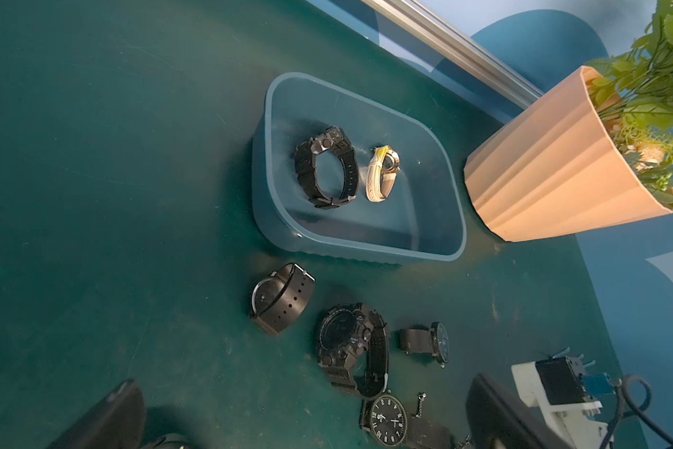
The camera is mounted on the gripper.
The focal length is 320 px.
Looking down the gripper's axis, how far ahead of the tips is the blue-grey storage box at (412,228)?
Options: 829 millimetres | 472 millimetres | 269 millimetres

269 millimetres

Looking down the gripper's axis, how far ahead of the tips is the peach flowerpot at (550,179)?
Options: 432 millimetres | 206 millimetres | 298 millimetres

298 millimetres

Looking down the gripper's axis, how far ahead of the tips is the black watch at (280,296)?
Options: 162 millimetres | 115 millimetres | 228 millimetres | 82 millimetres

115 millimetres

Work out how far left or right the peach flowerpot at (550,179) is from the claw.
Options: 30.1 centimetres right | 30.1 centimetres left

30.1 centimetres right

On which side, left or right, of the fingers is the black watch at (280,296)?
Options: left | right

left

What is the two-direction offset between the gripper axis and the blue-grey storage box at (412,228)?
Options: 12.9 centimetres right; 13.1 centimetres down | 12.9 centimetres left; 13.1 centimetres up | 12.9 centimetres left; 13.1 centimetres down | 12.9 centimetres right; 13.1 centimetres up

12.9 centimetres right; 13.1 centimetres down

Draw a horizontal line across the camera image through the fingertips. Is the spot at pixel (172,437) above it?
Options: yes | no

no

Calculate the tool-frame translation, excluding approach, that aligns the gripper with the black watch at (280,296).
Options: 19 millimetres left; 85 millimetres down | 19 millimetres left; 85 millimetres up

19 millimetres left; 85 millimetres down

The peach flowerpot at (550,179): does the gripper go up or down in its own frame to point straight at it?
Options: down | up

down

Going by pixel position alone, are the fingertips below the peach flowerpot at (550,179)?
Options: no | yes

yes

